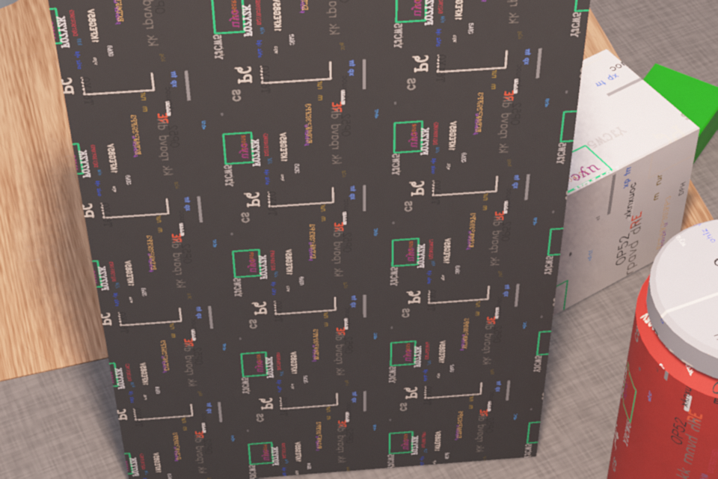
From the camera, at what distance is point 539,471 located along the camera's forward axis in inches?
30.90

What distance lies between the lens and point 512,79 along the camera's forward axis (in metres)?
0.622

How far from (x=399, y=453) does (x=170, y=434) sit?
103 millimetres

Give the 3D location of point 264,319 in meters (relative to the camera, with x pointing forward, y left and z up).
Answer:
(0.704, 0.038, -0.032)

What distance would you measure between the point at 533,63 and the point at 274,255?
0.428 ft

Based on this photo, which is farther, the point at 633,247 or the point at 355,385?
the point at 633,247

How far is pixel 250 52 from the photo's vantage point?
0.601m

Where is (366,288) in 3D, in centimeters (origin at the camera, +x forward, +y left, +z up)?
(69.6, -0.3, -1.9)

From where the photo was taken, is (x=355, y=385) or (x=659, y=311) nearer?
(x=659, y=311)

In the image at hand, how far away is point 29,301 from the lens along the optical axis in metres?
0.854

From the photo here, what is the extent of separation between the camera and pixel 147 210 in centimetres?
65.3

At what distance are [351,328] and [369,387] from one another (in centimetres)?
4.0

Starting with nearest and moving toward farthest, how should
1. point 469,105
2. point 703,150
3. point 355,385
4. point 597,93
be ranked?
point 469,105, point 355,385, point 597,93, point 703,150

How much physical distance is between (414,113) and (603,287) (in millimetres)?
257

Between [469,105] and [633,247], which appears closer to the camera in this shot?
[469,105]

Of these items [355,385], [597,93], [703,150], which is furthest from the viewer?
[703,150]

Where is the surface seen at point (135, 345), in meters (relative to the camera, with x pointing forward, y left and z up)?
(0.708, 0.090, -0.043)

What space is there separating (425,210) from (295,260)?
0.055 m

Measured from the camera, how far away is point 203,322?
70.2 centimetres

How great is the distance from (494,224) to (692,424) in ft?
0.350

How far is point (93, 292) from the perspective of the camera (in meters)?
0.858

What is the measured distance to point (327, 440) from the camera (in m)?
0.766

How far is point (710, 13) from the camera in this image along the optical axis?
39.49 inches
